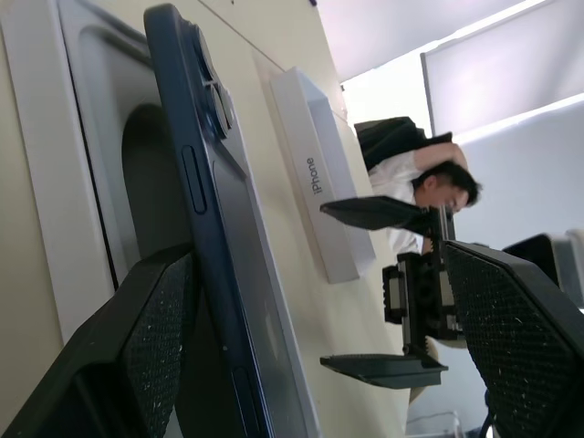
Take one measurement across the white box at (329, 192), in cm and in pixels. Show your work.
Real span ≈ 20.9 cm
Opposite edges: (292, 68), (355, 278)
Span in pixels = sqrt((355 - 292)^2 + (278 - 68)^2) = 219 px
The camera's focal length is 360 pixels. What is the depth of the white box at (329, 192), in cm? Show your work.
Distance = focal length * real span / span in pixels = 360 * 20.9 / 219 = 34.4 cm
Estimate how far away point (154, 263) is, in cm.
7.7
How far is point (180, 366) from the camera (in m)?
0.08
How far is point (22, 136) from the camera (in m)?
0.10
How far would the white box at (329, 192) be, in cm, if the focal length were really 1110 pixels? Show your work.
Distance = focal length * real span / span in pixels = 1110 * 20.9 / 219 = 105.9 cm
